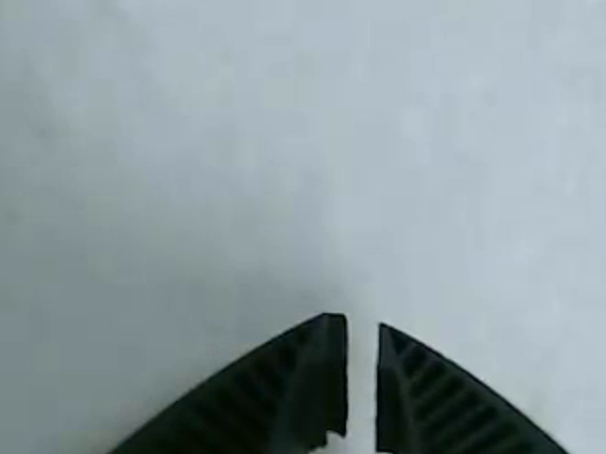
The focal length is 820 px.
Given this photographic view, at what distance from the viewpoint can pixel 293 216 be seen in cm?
13.4

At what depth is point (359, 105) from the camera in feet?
0.443

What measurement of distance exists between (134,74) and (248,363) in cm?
5.1

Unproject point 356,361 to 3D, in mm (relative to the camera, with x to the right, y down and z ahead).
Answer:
(9, 22, 133)

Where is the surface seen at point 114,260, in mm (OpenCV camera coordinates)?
(-29, 5, 133)

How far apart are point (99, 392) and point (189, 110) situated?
0.151 feet

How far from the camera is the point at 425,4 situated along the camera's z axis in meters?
0.136

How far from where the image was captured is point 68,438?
13.2cm

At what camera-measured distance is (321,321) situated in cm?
12.5

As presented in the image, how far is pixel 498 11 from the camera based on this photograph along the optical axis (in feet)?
0.447

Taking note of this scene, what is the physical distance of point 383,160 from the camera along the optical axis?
134 mm

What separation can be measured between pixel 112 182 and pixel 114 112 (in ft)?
0.036

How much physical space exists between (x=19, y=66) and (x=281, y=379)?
65 millimetres

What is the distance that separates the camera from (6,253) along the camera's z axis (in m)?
0.133

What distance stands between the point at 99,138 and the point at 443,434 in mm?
71

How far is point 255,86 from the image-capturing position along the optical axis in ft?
0.443

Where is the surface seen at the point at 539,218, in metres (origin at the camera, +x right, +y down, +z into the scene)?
(0.039, -0.001, 0.134)

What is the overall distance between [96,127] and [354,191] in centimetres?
4.2
